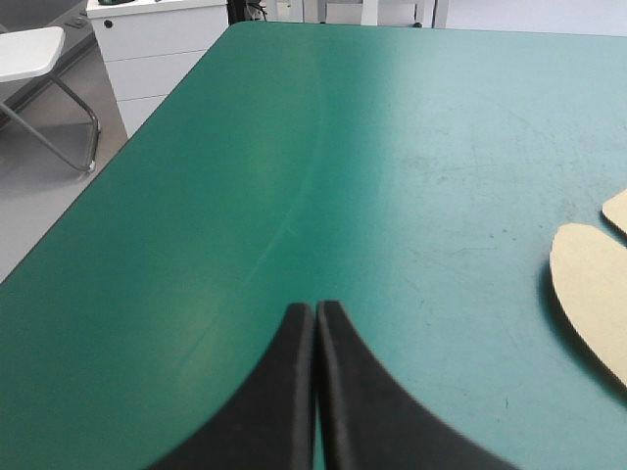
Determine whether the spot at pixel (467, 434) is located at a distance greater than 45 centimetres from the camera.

no

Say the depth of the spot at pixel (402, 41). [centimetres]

65.5 centimetres

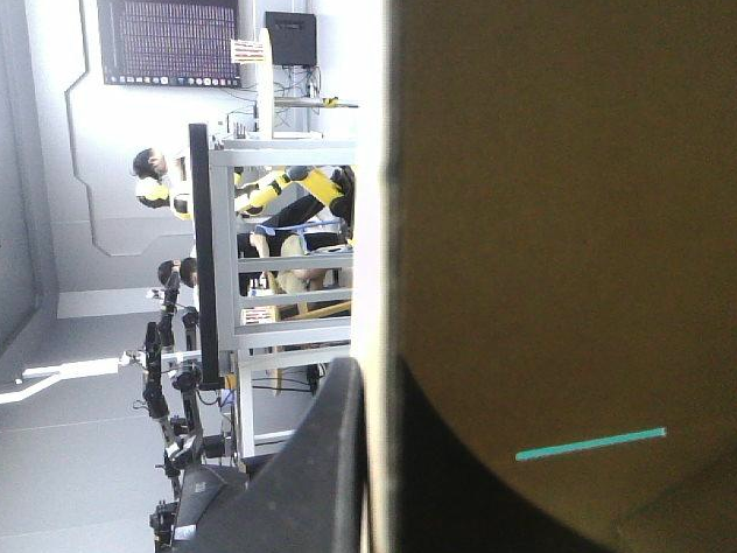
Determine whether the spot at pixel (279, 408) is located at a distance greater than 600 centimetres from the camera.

no

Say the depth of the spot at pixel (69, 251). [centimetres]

465.5 centimetres

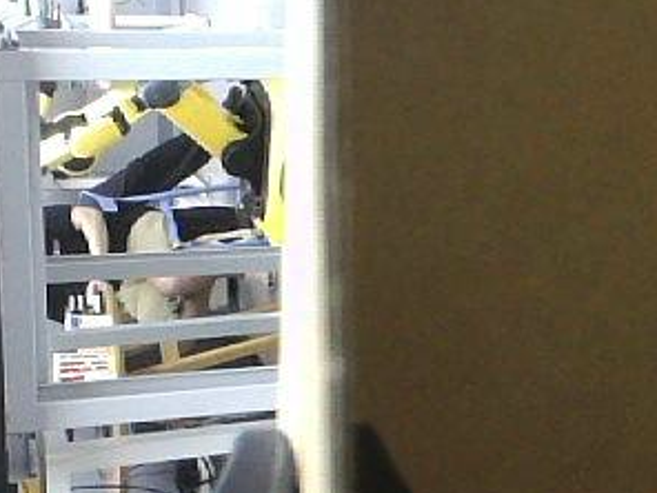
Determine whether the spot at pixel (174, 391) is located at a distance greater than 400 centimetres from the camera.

no

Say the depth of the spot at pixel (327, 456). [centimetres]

10.4 centimetres

